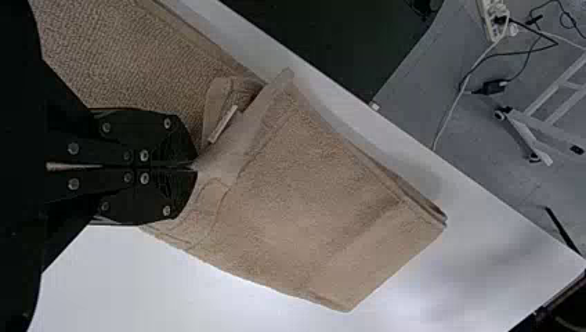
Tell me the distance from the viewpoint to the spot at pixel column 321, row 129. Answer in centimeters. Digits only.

25.0

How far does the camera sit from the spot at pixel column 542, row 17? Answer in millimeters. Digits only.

1156

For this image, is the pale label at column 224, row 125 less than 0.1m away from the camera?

Nope

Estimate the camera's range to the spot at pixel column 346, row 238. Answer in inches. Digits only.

12.7

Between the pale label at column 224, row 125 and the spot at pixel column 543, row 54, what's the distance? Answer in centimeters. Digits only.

154.8

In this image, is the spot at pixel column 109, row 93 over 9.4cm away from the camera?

Yep

